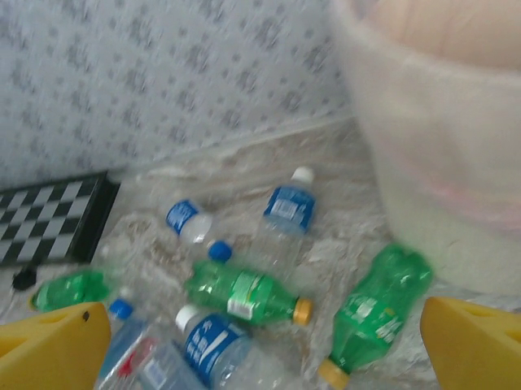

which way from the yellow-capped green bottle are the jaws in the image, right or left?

Left

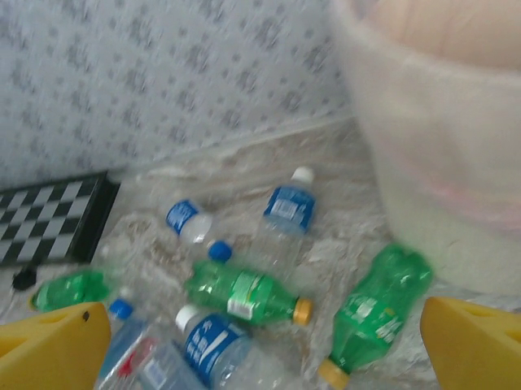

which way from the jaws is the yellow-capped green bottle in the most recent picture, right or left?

Right

